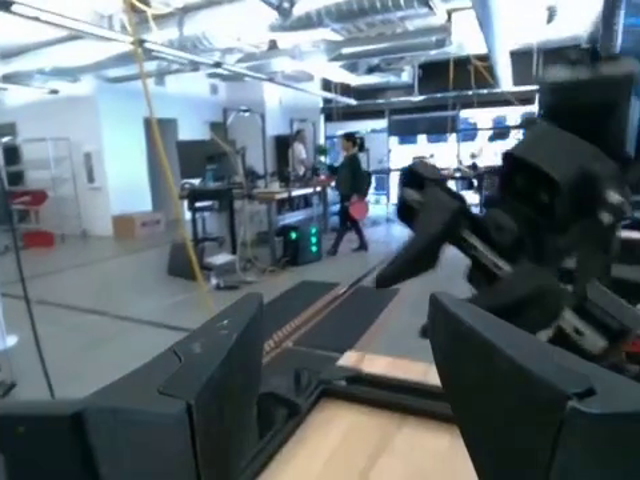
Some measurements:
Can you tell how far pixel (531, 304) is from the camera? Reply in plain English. 254 millimetres or so.
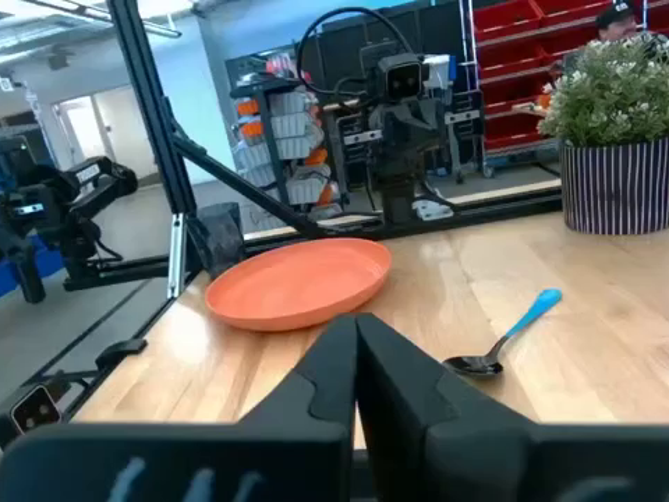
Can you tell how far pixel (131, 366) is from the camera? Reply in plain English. 508 millimetres or so.
